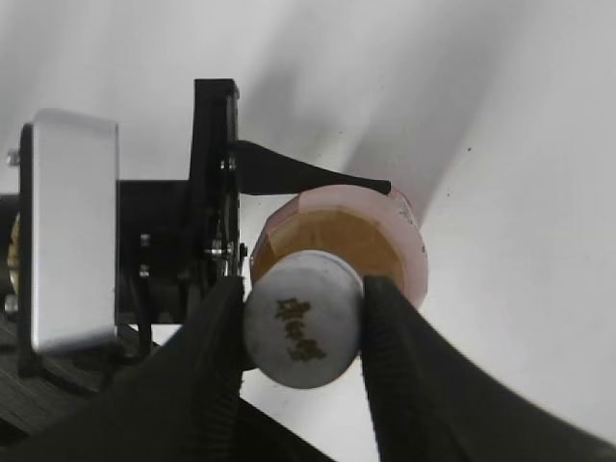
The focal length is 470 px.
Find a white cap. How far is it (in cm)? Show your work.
Pixel: (303, 320)
Opposite edges: (298, 388), (306, 251)
Apparent size = √((306 - 298)² + (388 - 251)²) = 137 px
Actual size ≈ 3.1 cm
Distance = focal length · actual size / apparent size = 470 · 3.1 / 137 = 10.6 cm
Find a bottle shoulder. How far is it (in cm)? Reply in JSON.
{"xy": [384, 237], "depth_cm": 14.8}
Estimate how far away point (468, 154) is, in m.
0.304
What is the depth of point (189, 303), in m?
0.195
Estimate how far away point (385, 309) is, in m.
0.098
